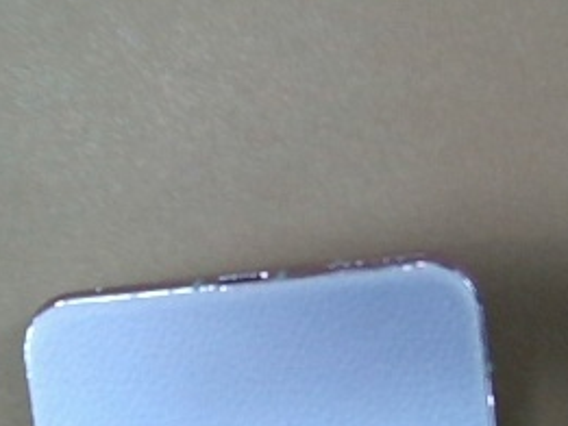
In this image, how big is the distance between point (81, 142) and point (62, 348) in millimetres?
39

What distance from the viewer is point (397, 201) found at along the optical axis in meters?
0.15

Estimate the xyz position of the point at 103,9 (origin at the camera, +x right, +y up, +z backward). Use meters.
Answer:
(-0.033, 0.037, -0.155)

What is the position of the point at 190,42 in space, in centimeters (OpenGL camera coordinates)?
(-1.7, 3.1, -15.4)

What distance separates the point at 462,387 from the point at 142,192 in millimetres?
66

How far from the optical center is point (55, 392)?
14.0cm

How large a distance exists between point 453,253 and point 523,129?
0.03m

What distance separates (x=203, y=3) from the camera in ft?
0.50

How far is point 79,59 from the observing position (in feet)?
0.51

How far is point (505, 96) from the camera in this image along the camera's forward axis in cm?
14.9

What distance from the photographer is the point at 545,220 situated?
14.8 cm

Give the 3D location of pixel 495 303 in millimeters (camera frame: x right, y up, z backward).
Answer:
(38, -16, -150)

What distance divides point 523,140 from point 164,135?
0.07m

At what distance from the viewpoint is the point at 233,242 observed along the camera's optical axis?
0.504ft

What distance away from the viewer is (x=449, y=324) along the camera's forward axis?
0.435 ft

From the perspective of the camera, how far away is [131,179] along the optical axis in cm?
15.5

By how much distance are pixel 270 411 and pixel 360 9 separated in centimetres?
7.2
